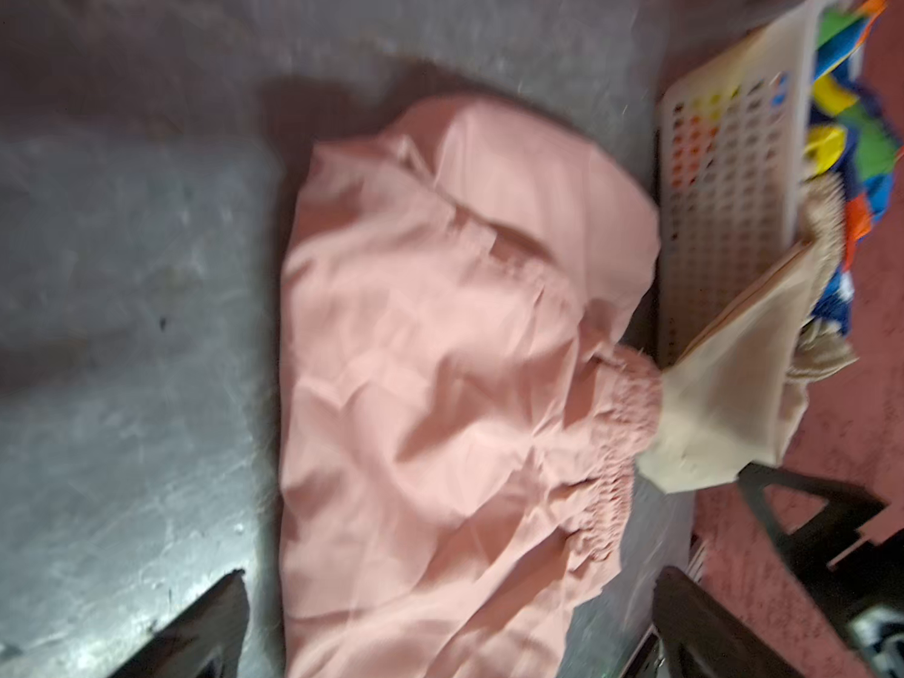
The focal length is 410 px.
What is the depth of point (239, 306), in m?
0.15
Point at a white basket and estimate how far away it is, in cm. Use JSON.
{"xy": [736, 108], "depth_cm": 29.0}
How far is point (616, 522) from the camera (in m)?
0.30
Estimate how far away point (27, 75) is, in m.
0.10
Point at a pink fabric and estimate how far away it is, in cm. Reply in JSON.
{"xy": [469, 405], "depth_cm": 19.7}
